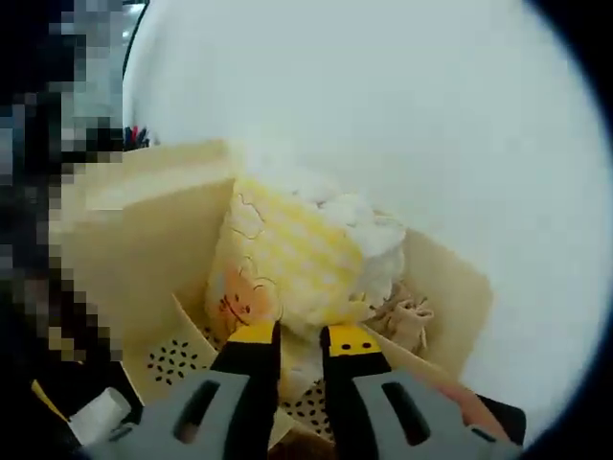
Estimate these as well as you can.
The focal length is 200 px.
The tray at pixel column 182, row 354 — depth?
0.143 m
Of the spot at column 279, row 56 and the pouch at pixel column 278, row 264, which is a longer way from the camera?
The spot at column 279, row 56
What depth would a depth sensor at the camera report for the white fluffy wad at pixel column 368, row 240?
0.095 m
What distance is the spot at column 440, row 288 from the camera at?
0.131 m
